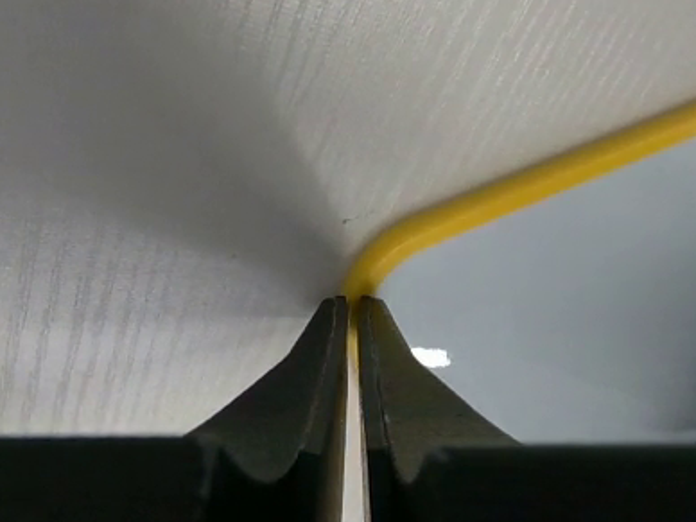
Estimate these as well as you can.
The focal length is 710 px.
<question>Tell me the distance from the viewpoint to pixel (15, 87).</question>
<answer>4.0 in</answer>
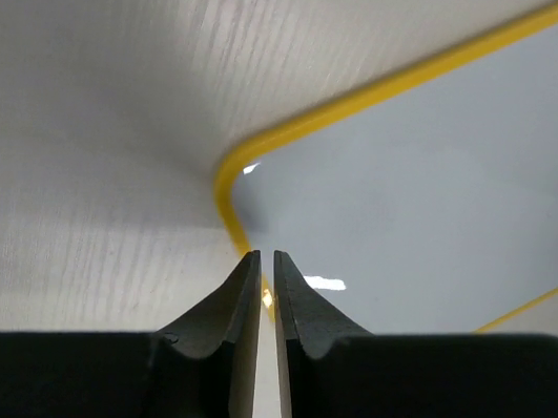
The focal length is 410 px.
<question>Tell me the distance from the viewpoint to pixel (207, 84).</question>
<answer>4.9 in</answer>
